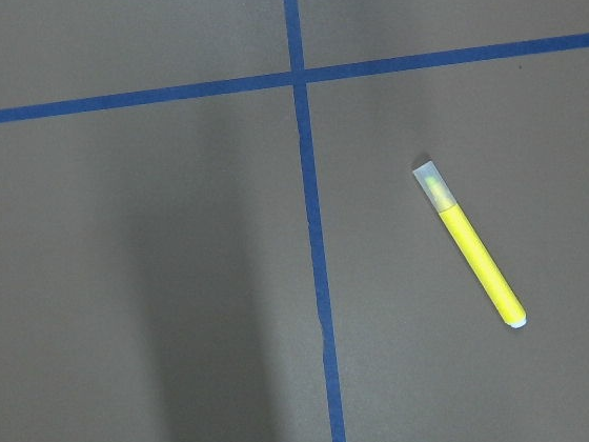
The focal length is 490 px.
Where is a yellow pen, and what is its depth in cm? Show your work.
Pixel: (470, 257)
Endpoints: (420, 164), (521, 326)
Size in pixels = √((521 - 420)² + (326 - 164)²) = 191 px
Actual size ≈ 13.5 cm
Distance = focal length × actual size / size in pixels = 490 × 13.5 / 191 = 34.6 cm
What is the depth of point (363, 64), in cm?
35.6
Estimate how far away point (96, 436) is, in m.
0.38
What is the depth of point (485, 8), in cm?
35.2
